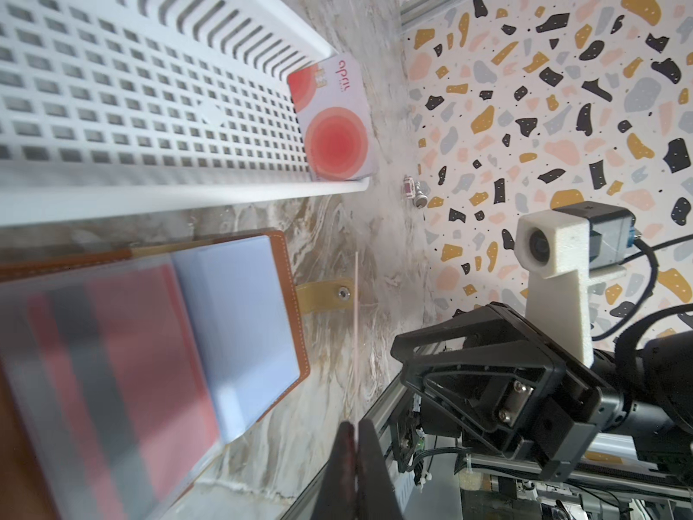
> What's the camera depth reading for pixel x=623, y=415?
Pixel x=623, y=415 sits about 18.1 cm away.
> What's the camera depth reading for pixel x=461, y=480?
Pixel x=461, y=480 sits about 70.3 cm away.
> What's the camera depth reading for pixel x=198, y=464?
Pixel x=198, y=464 sits about 13.4 cm away.
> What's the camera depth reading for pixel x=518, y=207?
Pixel x=518, y=207 sits about 66.2 cm away.
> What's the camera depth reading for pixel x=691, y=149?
Pixel x=691, y=149 sits about 53.8 cm away.
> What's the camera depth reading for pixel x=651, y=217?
Pixel x=651, y=217 sits about 56.3 cm away.
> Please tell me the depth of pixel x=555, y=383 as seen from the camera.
Estimated at 16.0 cm.
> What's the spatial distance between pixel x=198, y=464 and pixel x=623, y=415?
They're about 25.5 cm apart.
